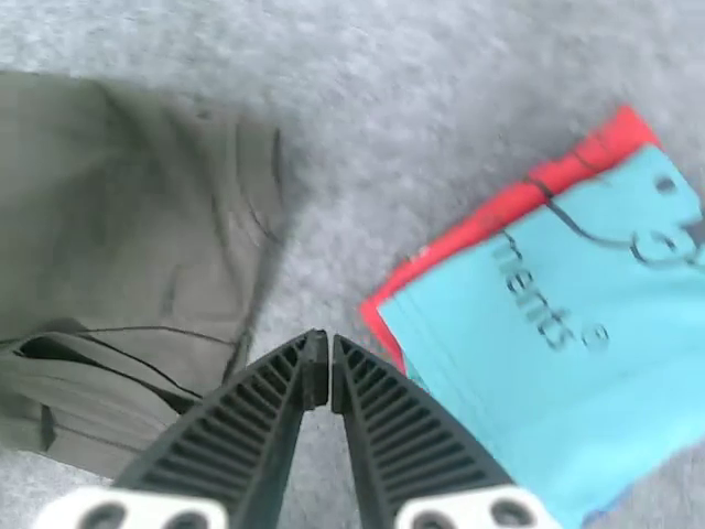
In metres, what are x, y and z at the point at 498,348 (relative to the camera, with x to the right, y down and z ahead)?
(0.064, 0.040, 0.235)

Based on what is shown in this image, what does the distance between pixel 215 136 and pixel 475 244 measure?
148 millimetres

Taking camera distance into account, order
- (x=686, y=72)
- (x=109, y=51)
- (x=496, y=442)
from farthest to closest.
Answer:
1. (x=686, y=72)
2. (x=109, y=51)
3. (x=496, y=442)

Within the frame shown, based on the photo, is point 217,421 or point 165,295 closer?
point 217,421

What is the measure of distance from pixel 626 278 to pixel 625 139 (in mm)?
70

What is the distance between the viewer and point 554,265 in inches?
9.43

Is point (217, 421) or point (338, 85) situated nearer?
point (217, 421)

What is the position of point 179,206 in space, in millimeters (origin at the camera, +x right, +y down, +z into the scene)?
(-100, -32, 271)

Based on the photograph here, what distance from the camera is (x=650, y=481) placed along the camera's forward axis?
0.313 m

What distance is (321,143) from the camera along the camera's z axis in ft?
0.908

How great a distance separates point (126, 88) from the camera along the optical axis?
264 mm

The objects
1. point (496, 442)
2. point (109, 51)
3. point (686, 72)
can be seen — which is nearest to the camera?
point (496, 442)

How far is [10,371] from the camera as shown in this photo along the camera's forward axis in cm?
26.6

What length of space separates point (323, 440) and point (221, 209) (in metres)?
0.143

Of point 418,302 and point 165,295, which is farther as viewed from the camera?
point 165,295

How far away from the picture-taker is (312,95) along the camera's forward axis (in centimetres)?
27.5

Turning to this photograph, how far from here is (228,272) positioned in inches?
10.86

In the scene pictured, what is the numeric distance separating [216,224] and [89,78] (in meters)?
0.099

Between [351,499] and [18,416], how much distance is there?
189 mm

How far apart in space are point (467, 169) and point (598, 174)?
0.071 metres

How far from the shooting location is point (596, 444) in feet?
0.741

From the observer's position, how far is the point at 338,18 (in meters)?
0.274

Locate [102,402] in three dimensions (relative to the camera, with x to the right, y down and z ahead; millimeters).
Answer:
(-142, 75, 272)
